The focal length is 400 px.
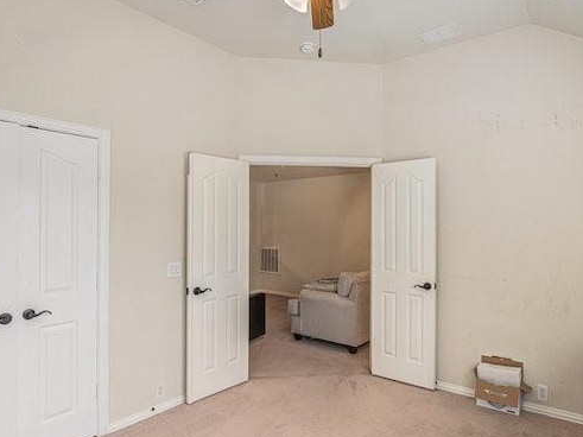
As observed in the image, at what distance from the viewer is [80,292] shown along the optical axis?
2780 millimetres

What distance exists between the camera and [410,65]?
3858 mm

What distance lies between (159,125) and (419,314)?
280cm

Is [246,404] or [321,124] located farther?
[321,124]

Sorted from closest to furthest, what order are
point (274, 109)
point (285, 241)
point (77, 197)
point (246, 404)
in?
1. point (77, 197)
2. point (246, 404)
3. point (274, 109)
4. point (285, 241)

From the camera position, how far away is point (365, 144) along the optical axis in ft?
13.2

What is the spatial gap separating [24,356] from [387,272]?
9.60 ft

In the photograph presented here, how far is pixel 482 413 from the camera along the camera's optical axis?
305 cm

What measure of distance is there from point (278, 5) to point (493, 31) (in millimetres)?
1814

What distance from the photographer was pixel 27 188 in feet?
8.37

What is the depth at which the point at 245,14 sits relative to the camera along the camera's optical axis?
3.17 m

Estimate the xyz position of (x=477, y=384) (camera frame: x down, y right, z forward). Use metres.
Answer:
(1.36, 1.54, 3.16)

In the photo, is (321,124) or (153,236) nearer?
(153,236)

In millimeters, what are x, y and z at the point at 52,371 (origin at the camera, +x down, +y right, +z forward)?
(1002, -1558, 2647)

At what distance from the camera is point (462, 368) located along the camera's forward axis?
3.45 metres

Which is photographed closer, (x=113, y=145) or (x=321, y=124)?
(x=113, y=145)

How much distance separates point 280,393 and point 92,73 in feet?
9.68

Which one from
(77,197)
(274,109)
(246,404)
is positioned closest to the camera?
(77,197)

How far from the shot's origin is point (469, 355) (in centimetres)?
343

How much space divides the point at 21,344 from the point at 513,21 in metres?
4.21

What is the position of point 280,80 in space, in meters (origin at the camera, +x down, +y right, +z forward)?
(-1.37, -0.10, 3.98)

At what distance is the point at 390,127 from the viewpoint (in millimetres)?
3985

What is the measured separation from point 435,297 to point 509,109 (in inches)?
68.1
